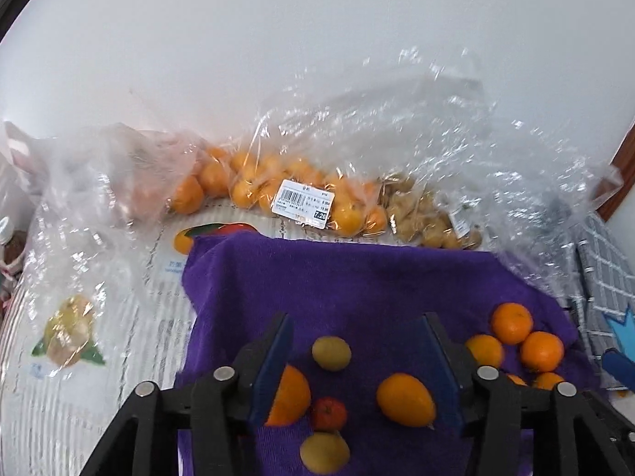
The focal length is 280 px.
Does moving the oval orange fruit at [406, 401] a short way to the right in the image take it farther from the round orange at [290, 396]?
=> Yes
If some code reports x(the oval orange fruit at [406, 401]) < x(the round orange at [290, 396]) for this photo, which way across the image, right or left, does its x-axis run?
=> Left
